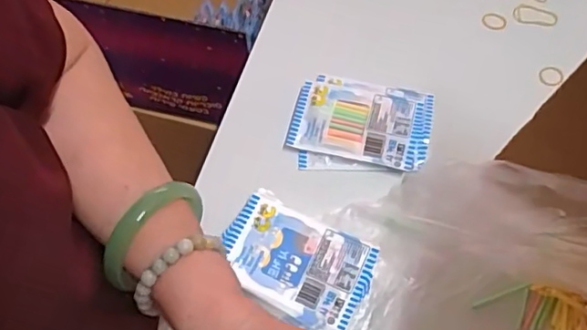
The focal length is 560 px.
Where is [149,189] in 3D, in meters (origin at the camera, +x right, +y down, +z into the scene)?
(-0.088, 0.015, 0.345)

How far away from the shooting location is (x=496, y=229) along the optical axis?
387mm

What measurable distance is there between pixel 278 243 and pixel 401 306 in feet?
0.33

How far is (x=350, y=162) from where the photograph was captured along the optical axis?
1.528 feet

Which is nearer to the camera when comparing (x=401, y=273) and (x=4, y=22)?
(x=4, y=22)

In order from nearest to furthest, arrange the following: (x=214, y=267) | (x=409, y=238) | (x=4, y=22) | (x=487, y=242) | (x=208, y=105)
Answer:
(x=4, y=22) < (x=214, y=267) < (x=487, y=242) < (x=409, y=238) < (x=208, y=105)

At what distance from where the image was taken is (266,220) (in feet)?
1.38

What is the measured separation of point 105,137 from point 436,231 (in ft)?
0.77

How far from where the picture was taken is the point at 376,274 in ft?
1.36

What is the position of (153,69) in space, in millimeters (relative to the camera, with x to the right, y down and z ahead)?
(-167, -114, 671)

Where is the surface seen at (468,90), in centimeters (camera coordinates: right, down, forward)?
(18.3, -7.7, 58.5)

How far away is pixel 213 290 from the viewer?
31.1 cm

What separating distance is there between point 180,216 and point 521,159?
8.97 inches

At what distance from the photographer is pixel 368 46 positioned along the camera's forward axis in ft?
2.13

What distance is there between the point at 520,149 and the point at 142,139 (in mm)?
251

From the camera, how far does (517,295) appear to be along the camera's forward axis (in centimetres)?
41.4

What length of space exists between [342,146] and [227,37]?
19.5cm

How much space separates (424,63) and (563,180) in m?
0.28

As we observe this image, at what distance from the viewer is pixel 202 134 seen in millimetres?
770

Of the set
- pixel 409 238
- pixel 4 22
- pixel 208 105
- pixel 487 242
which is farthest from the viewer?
pixel 208 105

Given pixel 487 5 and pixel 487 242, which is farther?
pixel 487 5

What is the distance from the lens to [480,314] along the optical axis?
414 millimetres

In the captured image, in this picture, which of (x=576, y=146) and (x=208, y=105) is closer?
(x=576, y=146)
